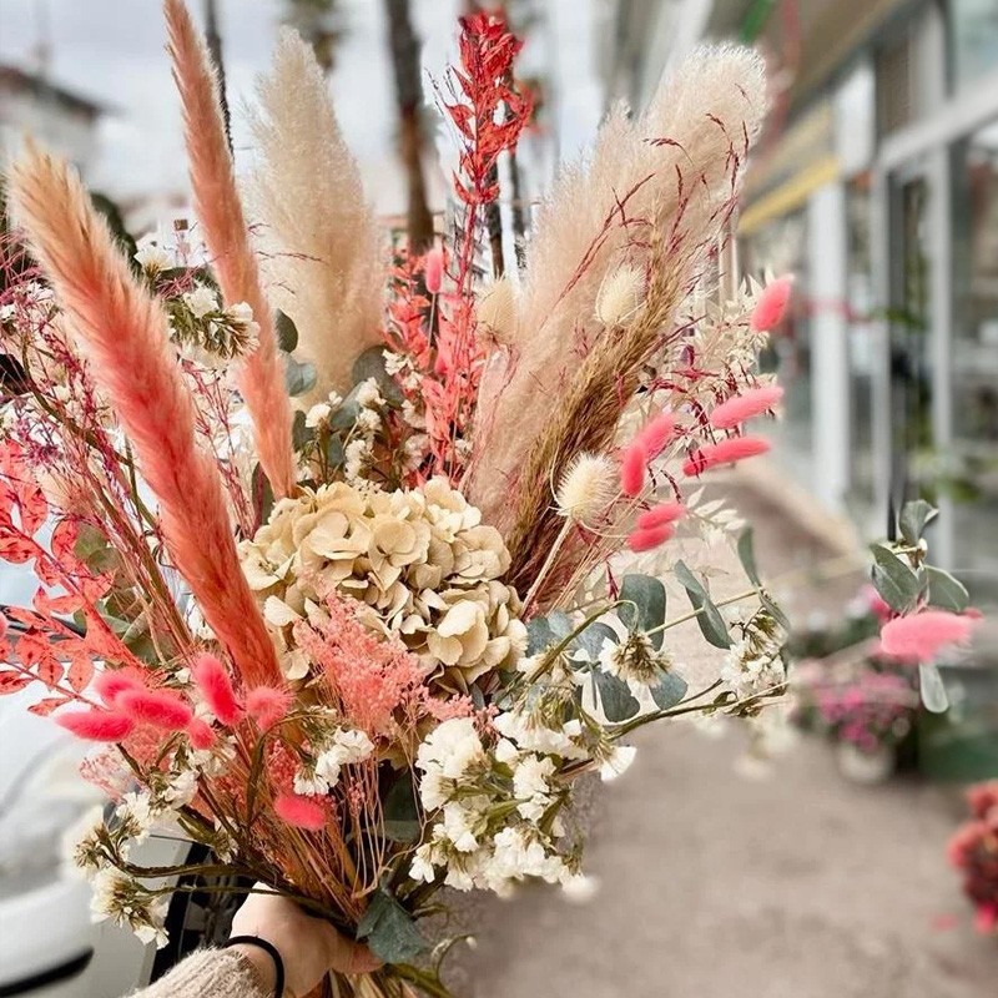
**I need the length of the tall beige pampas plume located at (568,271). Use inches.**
Estimated 14.1 in.

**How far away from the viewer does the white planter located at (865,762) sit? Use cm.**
It's about 393.8 cm away.

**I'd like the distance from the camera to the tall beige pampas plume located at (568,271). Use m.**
Looks like 1.053 m.

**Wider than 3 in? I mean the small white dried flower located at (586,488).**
no

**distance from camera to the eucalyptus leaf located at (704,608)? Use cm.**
Around 104.2 cm.

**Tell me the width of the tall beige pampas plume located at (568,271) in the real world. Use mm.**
I'd put it at 99 mm.

